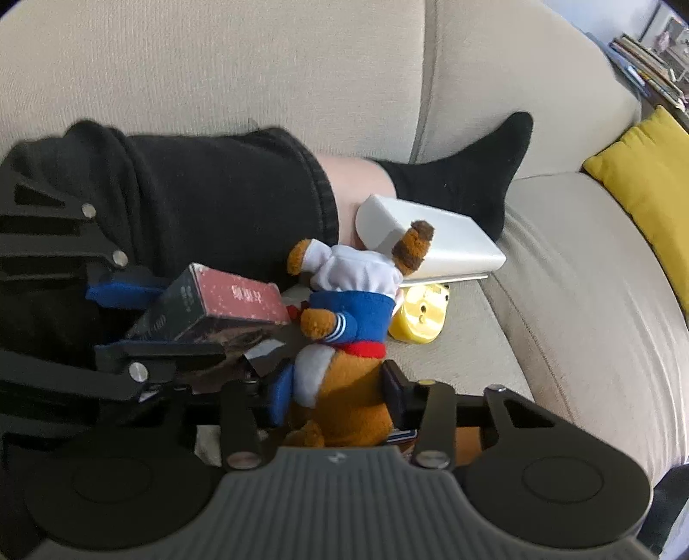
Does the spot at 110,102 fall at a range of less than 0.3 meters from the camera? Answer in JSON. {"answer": true}
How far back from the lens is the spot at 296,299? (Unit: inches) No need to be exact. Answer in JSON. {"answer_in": 7}
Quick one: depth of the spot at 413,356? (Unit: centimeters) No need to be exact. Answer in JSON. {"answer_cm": 23}
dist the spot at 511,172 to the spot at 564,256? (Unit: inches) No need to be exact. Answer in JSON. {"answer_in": 5}
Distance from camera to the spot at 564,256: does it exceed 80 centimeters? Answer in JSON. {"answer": false}
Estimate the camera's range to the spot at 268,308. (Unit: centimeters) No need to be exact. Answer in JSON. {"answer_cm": 15}
